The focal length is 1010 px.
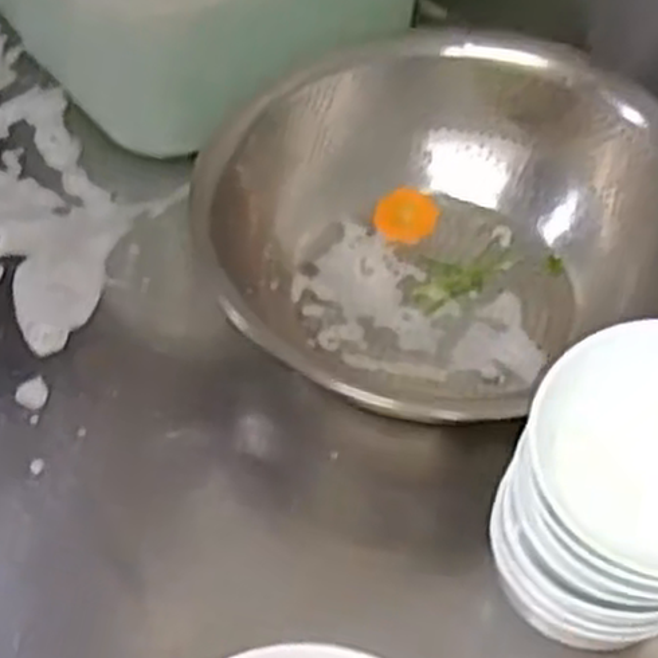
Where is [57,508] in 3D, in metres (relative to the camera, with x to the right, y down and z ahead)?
(-0.158, 0.104, 0.570)

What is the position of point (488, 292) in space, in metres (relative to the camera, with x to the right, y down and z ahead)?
(0.101, -0.022, 0.672)

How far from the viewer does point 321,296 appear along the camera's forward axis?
66.4 cm

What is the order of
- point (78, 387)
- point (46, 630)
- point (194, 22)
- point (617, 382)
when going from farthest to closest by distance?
point (194, 22) → point (78, 387) → point (46, 630) → point (617, 382)

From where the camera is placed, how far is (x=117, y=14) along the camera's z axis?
707 millimetres

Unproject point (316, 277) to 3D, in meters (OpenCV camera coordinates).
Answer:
(-0.010, -0.032, 0.672)

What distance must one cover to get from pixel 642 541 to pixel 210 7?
0.467m

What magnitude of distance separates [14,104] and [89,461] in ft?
1.077

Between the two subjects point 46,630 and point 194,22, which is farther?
point 194,22

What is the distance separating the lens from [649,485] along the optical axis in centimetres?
43.3

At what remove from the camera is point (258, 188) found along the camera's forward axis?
2.104 ft

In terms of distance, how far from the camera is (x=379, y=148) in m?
0.702

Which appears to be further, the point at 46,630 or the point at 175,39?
the point at 175,39

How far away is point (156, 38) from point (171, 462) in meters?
0.310

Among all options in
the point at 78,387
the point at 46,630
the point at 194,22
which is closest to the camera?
the point at 46,630

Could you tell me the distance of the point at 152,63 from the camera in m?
0.730

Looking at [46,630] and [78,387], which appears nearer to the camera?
[46,630]

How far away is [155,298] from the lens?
66.7 cm

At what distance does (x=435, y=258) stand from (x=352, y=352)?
100mm

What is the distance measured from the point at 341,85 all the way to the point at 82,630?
37.5cm

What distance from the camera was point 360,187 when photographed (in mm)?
702

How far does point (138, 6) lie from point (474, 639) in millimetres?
469

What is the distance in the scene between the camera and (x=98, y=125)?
767 millimetres
